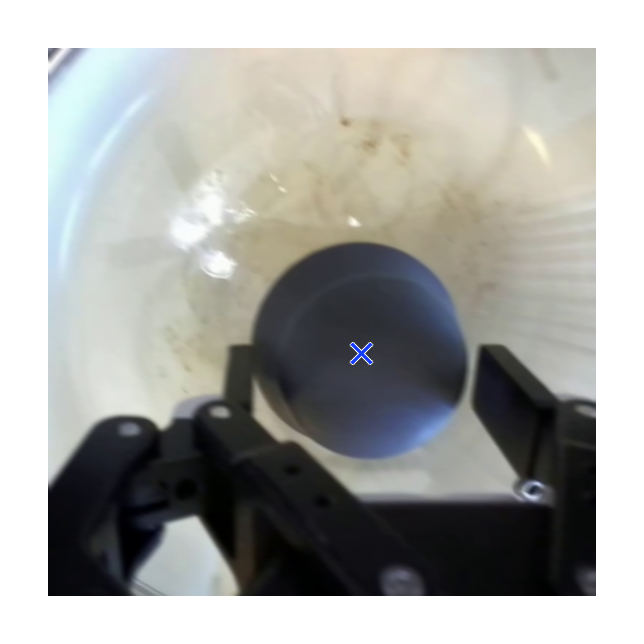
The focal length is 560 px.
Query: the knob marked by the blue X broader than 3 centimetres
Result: Yes.
